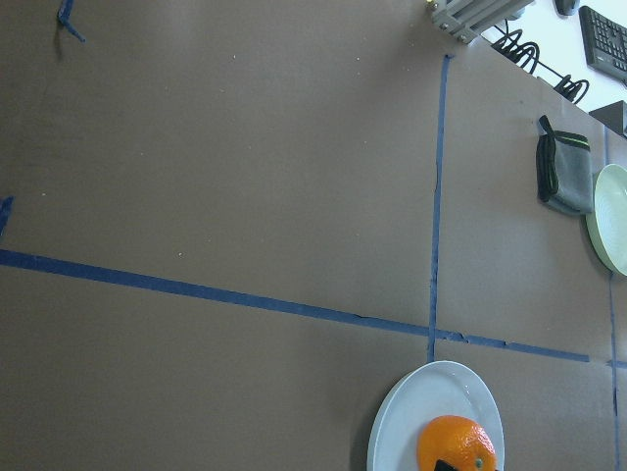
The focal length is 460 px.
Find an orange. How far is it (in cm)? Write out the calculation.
Position in the image: (456, 441)
Edge pixels: (417, 443), (491, 443)
Apparent size = 491 - 417 = 74 px
Real size ≈ 7.1 cm
Distance from the camera = focal length * real size / apparent size = 460 * 7.1 / 74 = 44.1 cm
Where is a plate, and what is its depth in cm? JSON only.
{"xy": [605, 223], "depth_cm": 73.5}
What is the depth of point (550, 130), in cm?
67.6
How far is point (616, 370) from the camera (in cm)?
69.7
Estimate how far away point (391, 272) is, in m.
0.475
